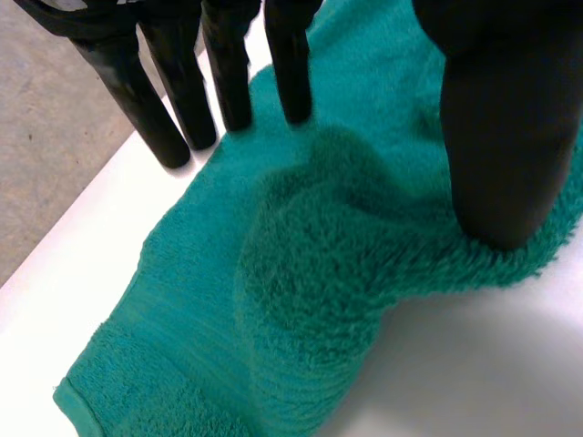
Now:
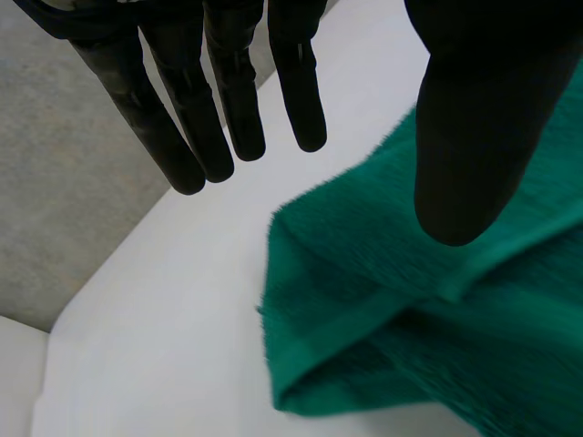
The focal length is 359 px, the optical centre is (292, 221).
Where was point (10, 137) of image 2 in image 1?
out of view
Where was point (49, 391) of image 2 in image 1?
out of view
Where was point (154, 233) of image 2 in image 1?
[54, 249]
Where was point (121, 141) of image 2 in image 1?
[9, 152]
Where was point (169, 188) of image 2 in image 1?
[74, 201]
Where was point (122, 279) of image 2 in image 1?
[16, 303]
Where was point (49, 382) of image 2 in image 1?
out of view
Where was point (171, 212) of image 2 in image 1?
[73, 225]
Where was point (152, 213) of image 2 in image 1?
[55, 229]
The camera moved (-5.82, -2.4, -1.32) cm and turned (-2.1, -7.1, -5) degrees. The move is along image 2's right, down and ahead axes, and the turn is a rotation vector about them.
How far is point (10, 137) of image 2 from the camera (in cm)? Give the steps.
In image 1: out of view, so can't triangulate
Depth by eye ≈ 48.4 cm
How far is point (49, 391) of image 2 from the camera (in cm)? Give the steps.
In image 1: out of view, so can't triangulate
Depth by eye ≈ 44.8 cm
